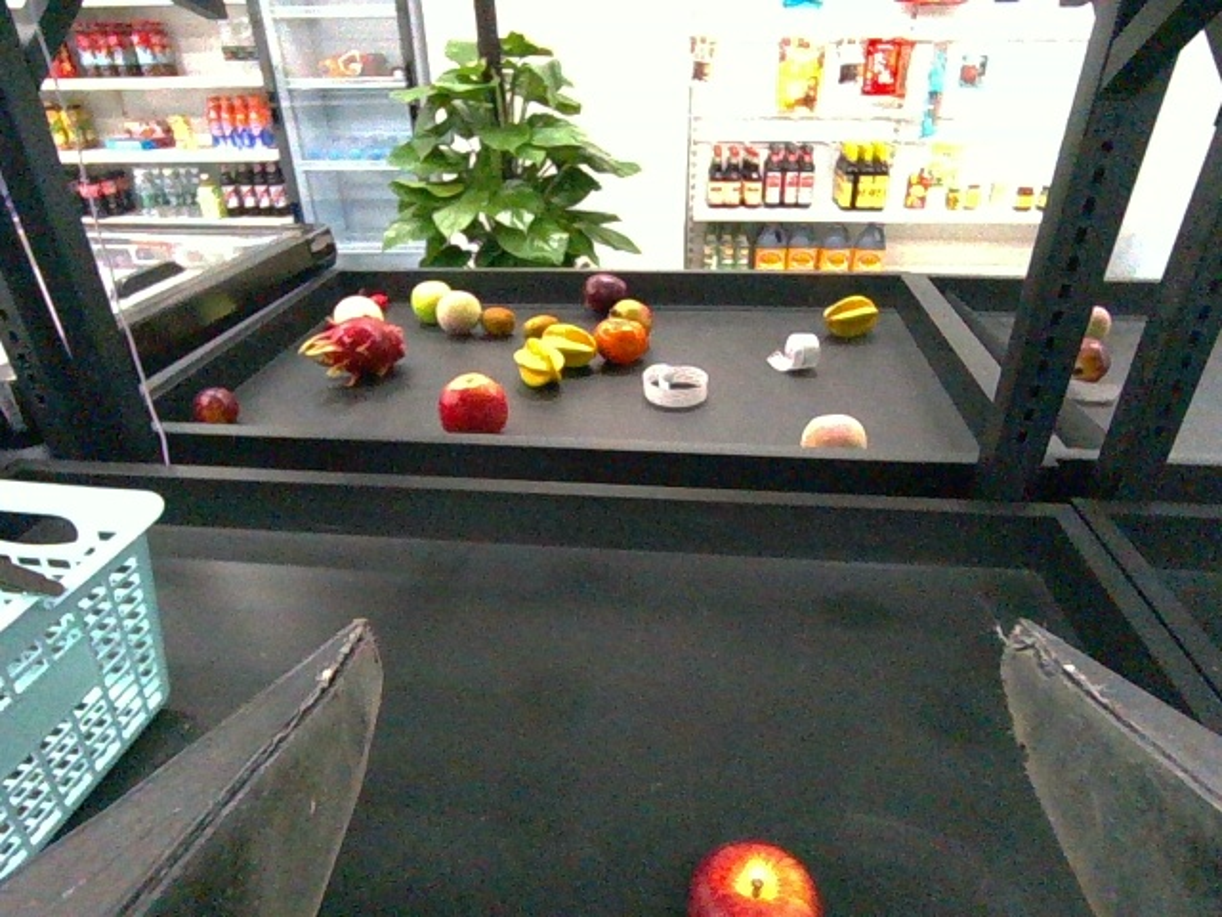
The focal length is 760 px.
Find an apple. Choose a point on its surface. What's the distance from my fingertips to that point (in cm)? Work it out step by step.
Where the fingertips would meet: at (672, 638), depth: about 10.0 cm
Apple: at (757, 883), depth: about 44.3 cm
Ahead = object depth - fingertip depth = 44.3 - 10.0 = 34.3 cm
Right of the fingertips: about 7.7 cm
Down from the fingertips: about 22.2 cm
Total distance = sqrt(ahead^2 + right^2 + down^2) = sqrt(34.3^2 + 7.7^2 + 22.2^2) = 41.6 cm
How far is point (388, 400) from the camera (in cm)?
115.9
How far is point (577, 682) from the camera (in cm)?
66.5
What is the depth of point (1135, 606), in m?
0.642
